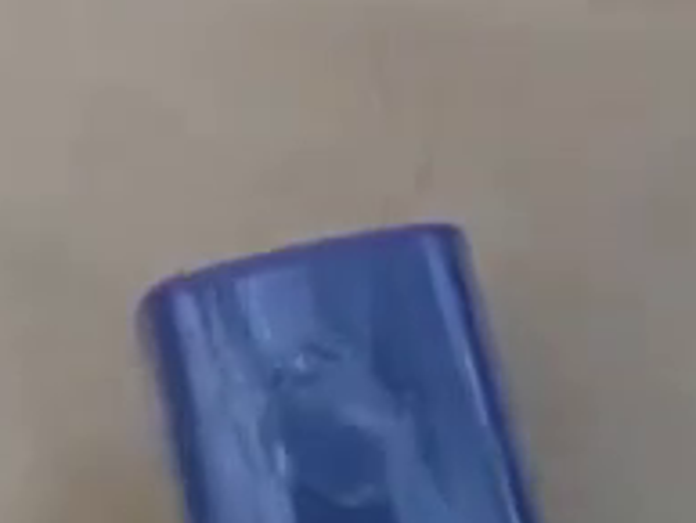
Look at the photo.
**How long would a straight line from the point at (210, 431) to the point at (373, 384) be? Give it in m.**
0.013 meters

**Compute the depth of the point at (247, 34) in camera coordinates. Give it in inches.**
4.9 inches

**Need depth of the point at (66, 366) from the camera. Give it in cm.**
11.9 centimeters

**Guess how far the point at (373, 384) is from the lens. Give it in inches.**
3.6 inches

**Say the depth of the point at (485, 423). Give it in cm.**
9.2 centimeters

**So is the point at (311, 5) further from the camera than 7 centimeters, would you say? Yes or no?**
Yes

